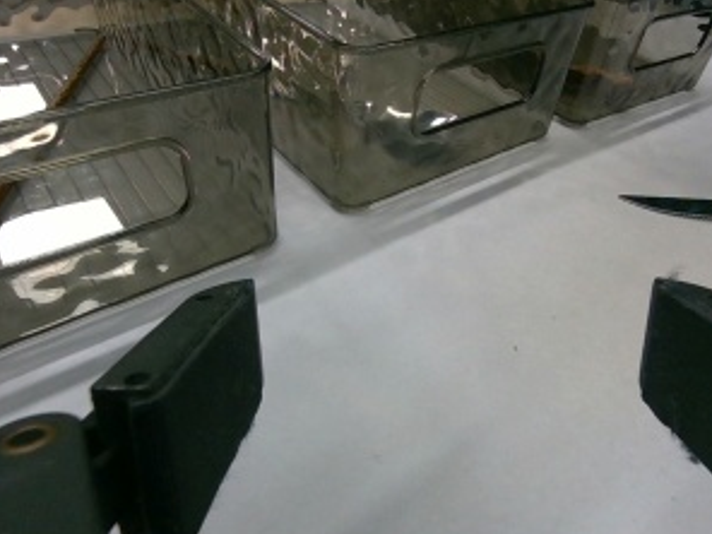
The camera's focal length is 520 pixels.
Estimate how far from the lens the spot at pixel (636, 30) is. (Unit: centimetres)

28.5 cm

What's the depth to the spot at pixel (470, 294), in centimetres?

20.9 cm

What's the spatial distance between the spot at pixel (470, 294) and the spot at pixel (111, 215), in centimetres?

15.5 cm

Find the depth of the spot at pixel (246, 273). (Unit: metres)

0.214 m

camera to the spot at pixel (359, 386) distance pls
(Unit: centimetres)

17.7 cm

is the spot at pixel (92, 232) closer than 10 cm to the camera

no

